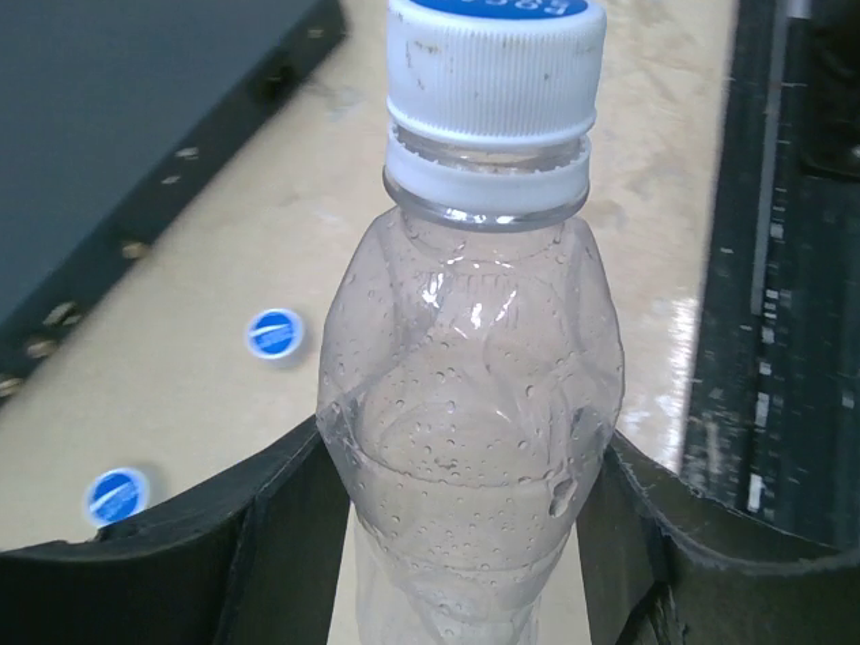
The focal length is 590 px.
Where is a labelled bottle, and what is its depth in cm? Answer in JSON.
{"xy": [472, 359], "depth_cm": 8.9}
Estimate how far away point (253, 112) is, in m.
0.358
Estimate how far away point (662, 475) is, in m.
0.099
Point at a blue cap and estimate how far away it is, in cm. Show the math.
Pixel: (120, 489)
Edges: (86, 506), (147, 483)
Size in pixels = √((147 - 86)² + (506 - 483)²) = 65 px
Real size ≈ 3.0 cm
Depth = focal length × real size / size in pixels = 590 × 3.0 / 65 = 27.2 cm
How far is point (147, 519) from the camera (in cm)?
7.8
